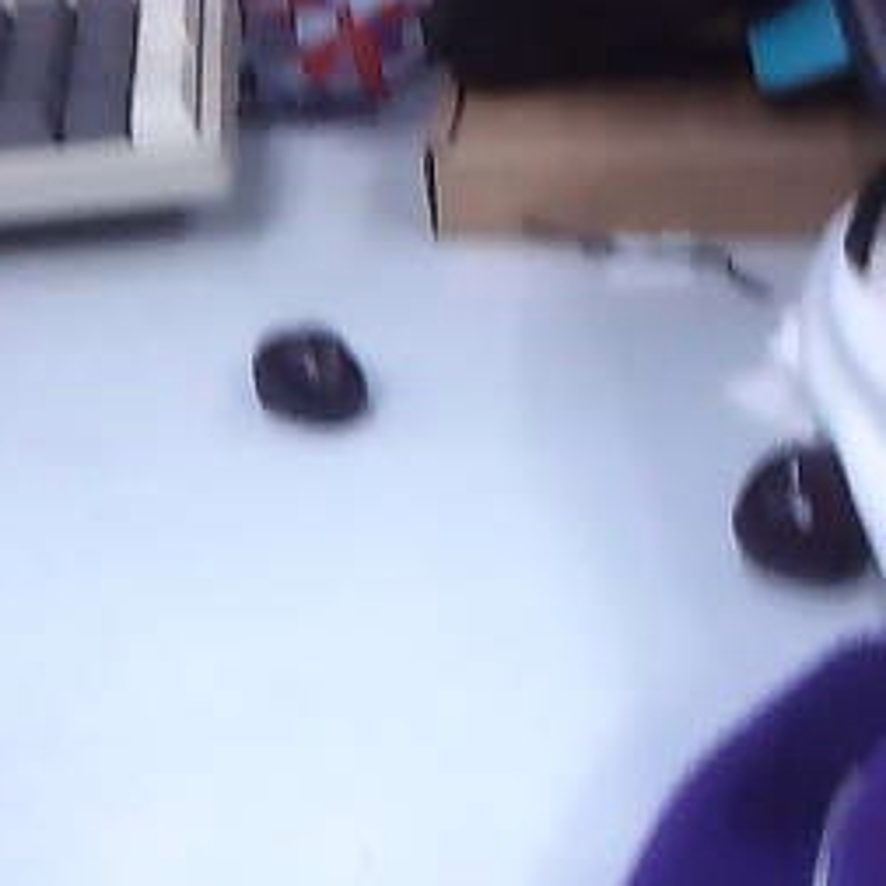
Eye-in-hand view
Is the mouse at column 309, row 376's width under 1 cm? True or false?
False.
Depth of the mouse at column 309, row 376 from the viewer? Round it.
39 cm.
